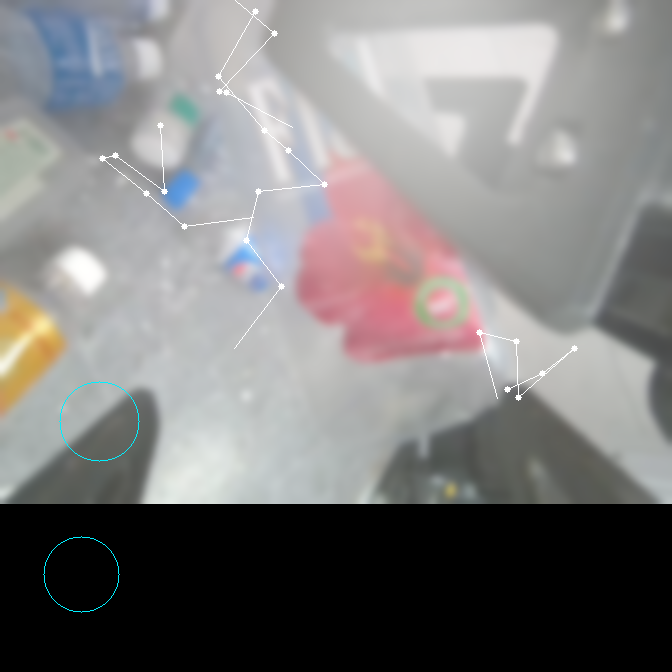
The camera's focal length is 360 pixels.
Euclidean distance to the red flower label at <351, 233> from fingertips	4.6 centimeters
